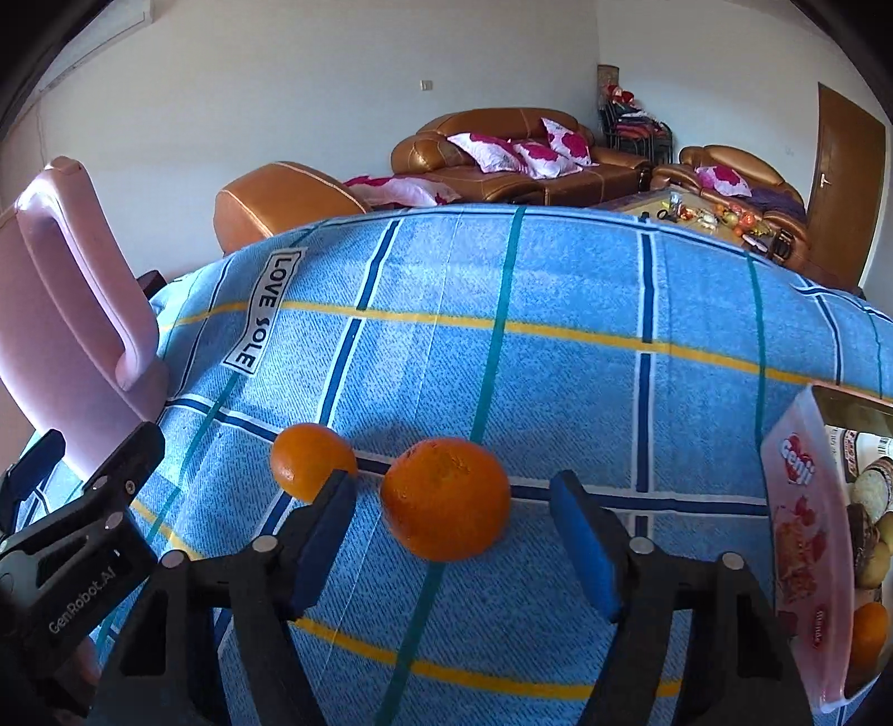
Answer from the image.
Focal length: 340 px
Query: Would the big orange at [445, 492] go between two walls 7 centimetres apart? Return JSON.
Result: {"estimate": true}
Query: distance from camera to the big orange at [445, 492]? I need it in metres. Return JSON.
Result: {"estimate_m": 0.11}
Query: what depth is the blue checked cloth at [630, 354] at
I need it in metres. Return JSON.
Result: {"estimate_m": 0.15}
